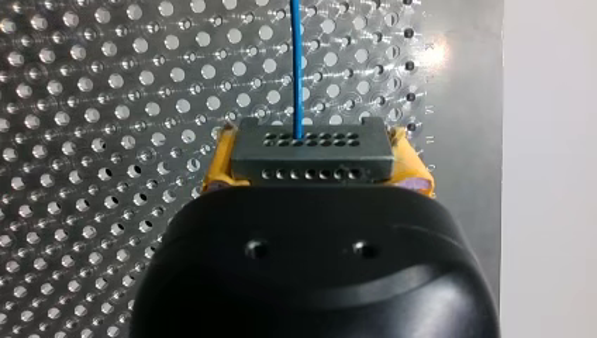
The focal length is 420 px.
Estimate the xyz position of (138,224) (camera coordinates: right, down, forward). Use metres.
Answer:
(-0.113, 0.036, 0.300)

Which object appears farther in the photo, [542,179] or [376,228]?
[542,179]

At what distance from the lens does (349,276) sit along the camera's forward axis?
68 millimetres

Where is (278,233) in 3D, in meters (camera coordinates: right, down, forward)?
(-0.004, 0.011, 0.078)

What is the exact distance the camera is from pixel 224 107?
282 millimetres

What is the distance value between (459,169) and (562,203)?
0.297ft

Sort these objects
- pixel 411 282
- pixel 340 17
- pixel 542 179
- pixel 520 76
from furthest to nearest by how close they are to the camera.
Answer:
1. pixel 542 179
2. pixel 520 76
3. pixel 340 17
4. pixel 411 282

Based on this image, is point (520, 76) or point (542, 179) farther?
point (542, 179)

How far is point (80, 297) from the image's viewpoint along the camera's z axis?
312 millimetres

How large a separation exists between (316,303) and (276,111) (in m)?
0.227

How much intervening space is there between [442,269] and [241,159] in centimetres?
6.1

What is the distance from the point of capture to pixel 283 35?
0.272 meters

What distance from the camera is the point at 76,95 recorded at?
0.910ft

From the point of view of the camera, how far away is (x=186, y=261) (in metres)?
0.075

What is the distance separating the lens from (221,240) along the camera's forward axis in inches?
3.02

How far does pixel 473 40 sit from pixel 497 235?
14.0cm

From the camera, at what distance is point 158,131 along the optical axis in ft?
0.933
